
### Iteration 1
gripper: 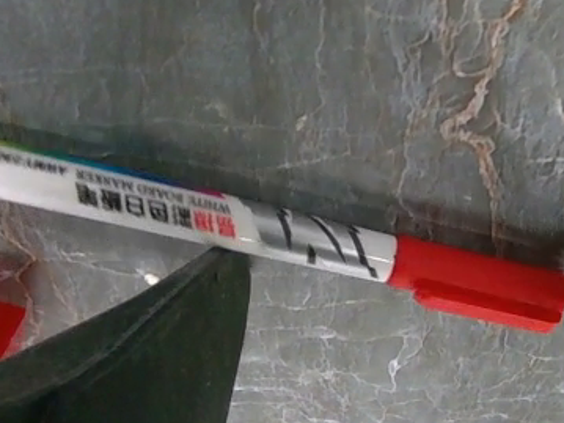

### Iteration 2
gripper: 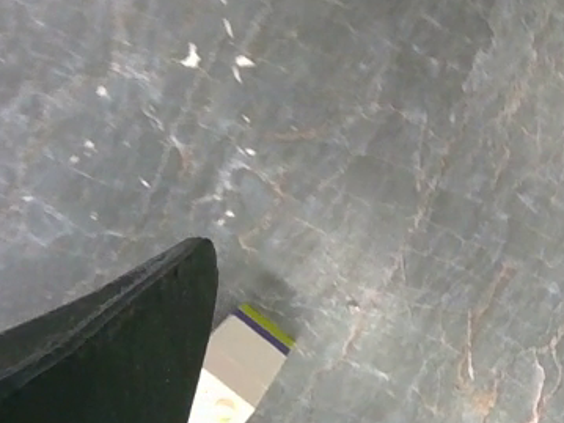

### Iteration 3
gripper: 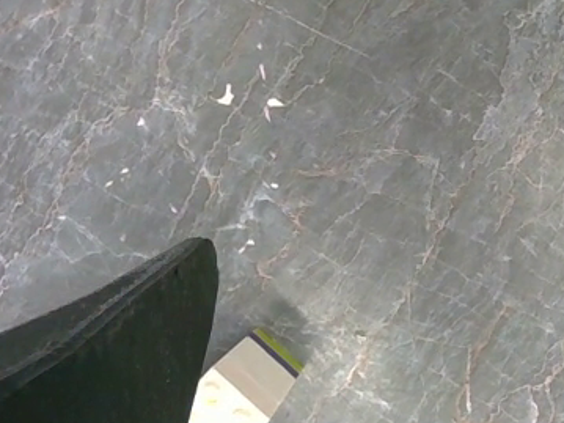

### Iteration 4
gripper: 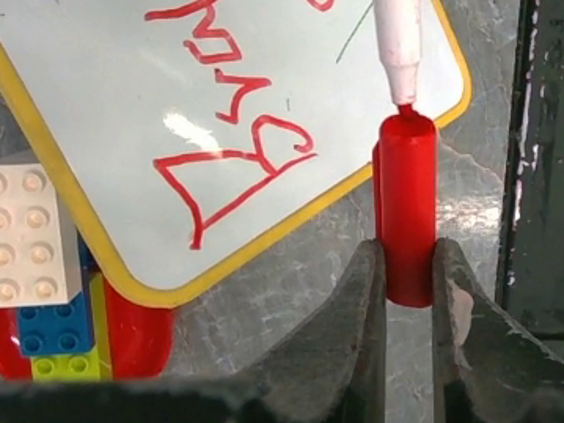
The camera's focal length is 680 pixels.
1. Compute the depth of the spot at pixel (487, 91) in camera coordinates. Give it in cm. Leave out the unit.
36.9
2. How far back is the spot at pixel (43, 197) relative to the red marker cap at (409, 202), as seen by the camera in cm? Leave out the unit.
18.9
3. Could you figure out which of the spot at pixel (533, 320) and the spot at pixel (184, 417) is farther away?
spot at pixel (533, 320)
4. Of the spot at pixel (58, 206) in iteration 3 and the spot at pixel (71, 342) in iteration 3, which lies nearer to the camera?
spot at pixel (71, 342) in iteration 3
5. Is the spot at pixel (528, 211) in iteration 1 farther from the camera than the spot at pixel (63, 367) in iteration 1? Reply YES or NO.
YES.
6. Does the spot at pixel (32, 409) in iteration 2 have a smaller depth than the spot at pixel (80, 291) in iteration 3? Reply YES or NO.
YES.
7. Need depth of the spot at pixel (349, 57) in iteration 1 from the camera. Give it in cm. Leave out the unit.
11.8
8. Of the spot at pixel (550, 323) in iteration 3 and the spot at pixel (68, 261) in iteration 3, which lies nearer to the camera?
spot at pixel (550, 323) in iteration 3
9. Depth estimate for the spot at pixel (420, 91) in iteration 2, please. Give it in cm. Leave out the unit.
31.0
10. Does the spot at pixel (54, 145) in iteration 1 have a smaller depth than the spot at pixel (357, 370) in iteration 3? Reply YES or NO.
YES.
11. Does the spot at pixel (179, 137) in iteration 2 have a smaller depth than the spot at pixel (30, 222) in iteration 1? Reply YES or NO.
NO.
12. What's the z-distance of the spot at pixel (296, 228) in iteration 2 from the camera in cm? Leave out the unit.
33.2
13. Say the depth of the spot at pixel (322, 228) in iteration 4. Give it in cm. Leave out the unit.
39.2
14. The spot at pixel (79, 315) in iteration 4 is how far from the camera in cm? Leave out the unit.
34.8
